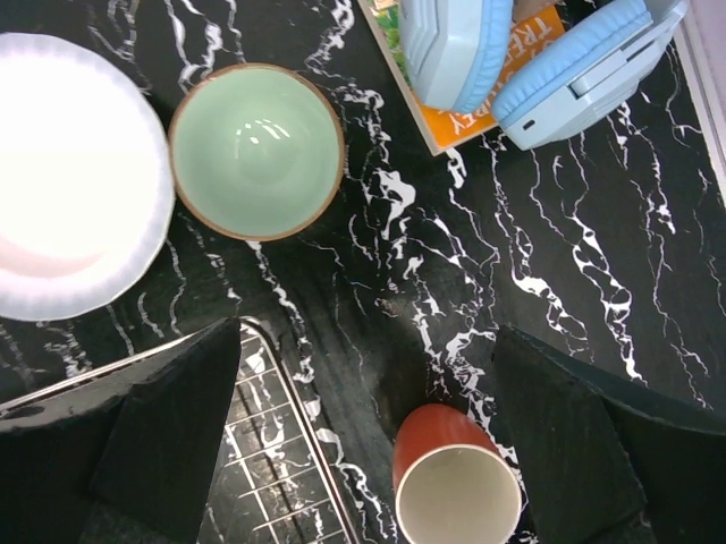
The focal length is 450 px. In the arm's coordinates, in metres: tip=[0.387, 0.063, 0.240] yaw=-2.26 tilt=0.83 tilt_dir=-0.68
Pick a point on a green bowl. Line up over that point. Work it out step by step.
Green bowl: at (255, 135)
Going straight down, the gripper lands at: (369, 288)
Error right in the image ≈ -0.085 m
Error up in the image ≈ 0.120 m
Image right, in the arm's axes = (cos(yaw), sin(yaw)) = (cos(-2.26), sin(-2.26)) = (-0.636, -0.772)
Image up, in the arm's axes = (-sin(yaw), cos(yaw)) = (0.772, -0.636)
Move = error right × image right + error up × image up = -0.085 × (-0.636, -0.772) + 0.120 × (0.772, -0.636) = (0.147, -0.011) m
New position = tip + move = (0.387, 0.063) + (0.147, -0.011) = (0.534, 0.052) m
Length of the move = √(0.147² + (-0.011)²) = 0.147 m
Lined up before the move (within 0.02 m)? 0.147 ≥ 0.02, so no
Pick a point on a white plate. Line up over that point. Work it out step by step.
White plate: at (86, 186)
Going straight down, the gripper lands at: (369, 288)
Error right in the image ≈ -0.225 m
Error up in the image ≈ 0.086 m
Image right, in the arm's axes = (cos(yaw), sin(yaw)) = (cos(-2.26), sin(-2.26)) = (-0.636, -0.772)
Image up, in the arm's axes = (-sin(yaw), cos(yaw)) = (0.772, -0.636)
Move = error right × image right + error up × image up = -0.225 × (-0.636, -0.772) + 0.086 × (0.772, -0.636) = (0.209, 0.119) m
New position = tip + move = (0.387, 0.063) + (0.209, 0.119) = (0.596, 0.182) m
Length of the move = √(0.209² + 0.119²) = 0.241 m
Lined up before the move (within 0.02 m)? 0.241 ≥ 0.02, so no
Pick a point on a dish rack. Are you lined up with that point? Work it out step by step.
Dish rack: at (273, 492)
Going straight down, the gripper lands at: (369, 288)
Error right in the image ≈ -0.087 m
Error up in the image ≈ -0.181 m
Image right, in the arm's axes = (cos(yaw), sin(yaw)) = (cos(-2.26), sin(-2.26)) = (-0.636, -0.772)
Image up, in the arm's axes = (-sin(yaw), cos(yaw)) = (0.772, -0.636)
Move = error right × image right + error up × image up = -0.087 × (-0.636, -0.772) + (-0.181) × (0.772, -0.636) = (-0.084, 0.182) m
New position = tip + move = (0.387, 0.063) + (-0.084, 0.182) = (0.303, 0.245) m
Length of the move = √((-0.084)² + 0.182²) = 0.200 m
Lined up (within 0.02 m)? 0.200 ≥ 0.02, so no
